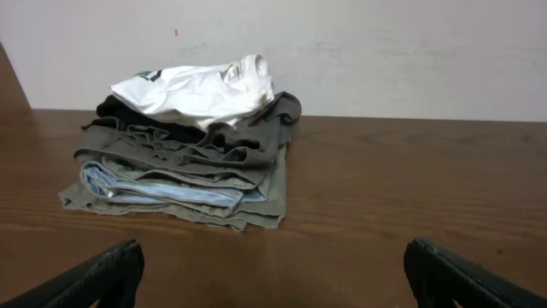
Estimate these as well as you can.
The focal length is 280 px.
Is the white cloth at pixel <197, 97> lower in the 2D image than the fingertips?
no
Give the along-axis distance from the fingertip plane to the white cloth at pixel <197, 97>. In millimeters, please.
296
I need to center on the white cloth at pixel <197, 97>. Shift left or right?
left
